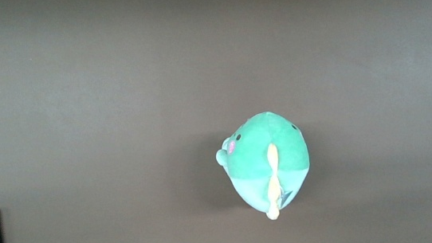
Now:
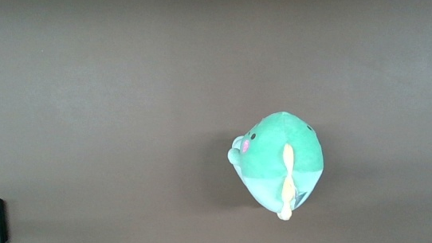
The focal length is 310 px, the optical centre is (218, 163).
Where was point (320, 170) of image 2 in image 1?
[305, 169]
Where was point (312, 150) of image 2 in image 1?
[297, 149]
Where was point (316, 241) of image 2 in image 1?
[309, 239]
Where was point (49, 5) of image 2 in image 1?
[36, 14]
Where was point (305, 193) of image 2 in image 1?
[291, 192]
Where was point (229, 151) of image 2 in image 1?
[217, 153]
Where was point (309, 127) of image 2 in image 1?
[294, 126]
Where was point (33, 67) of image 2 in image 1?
[23, 75]
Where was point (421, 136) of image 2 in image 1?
[410, 131]
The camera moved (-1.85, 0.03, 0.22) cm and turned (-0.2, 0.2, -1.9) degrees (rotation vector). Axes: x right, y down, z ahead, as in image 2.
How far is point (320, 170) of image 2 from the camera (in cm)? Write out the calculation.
Same point in image 1: (305, 169)
Lens distortion: small
With the camera's turn undone = (305, 169) rotated by (0.2, -0.2, 1.9) degrees = (304, 171)
Parallax in x = 304 − 320 = -16 px
Pixels from centre = 304 − 218 = 86 px
Depth = (focal length × move right − pixels from centre × move ahead) ÷ parallax = (310 × (-1.85) − 86 × 0.22) ÷ (-16) = (-573.5 − 18.92) ÷ (-16) = -592.42 ÷ (-16) = 37.0 cm
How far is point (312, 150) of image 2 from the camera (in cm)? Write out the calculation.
Same point in image 1: (297, 149)
Lens distortion: small
With the camera's turn undone = (297, 149) rotated by (0.2, -0.2, 1.9) degrees = (296, 151)
Parallax in x = 296 − 312 = -16 px
Pixels from centre = 296 − 218 = 78 px
Depth = (focal length × move right − pixels from centre × move ahead) ÷ parallax = (310 × (-1.85) − 78 × 0.22) ÷ (-16) = (-573.5 − 17.16) ÷ (-16) = -590.66 ÷ (-16) = 36.9 cm
